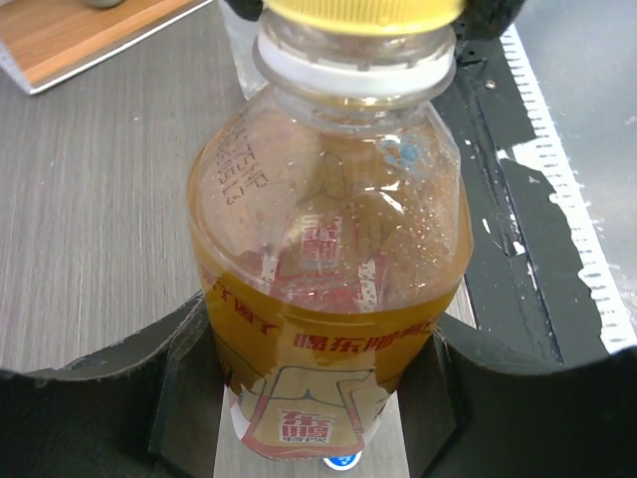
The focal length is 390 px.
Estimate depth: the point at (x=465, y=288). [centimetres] Roughly 33 cm.
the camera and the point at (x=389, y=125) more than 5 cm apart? yes
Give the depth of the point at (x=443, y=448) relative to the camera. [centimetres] 8 cm.
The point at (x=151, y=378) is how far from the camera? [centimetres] About 7 cm from the camera.
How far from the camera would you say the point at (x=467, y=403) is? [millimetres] Approximately 67 mm.
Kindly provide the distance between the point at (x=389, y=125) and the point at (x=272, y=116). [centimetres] It's about 2 cm.
